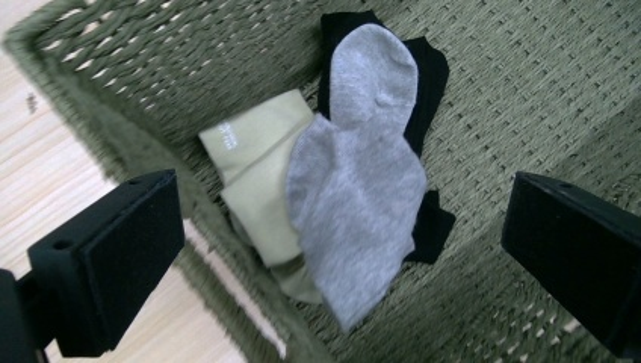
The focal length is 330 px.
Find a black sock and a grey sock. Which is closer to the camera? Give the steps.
Black sock: at (434, 220), depth ≈ 20.4 cm
Grey sock: at (357, 180), depth ≈ 16.3 cm
Comparison: 16.3 < 20.4
Closer: grey sock
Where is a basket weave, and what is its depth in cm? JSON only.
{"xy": [147, 67], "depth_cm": 18.3}
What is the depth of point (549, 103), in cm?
24.9
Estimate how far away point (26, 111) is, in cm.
24.2
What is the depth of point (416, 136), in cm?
21.3
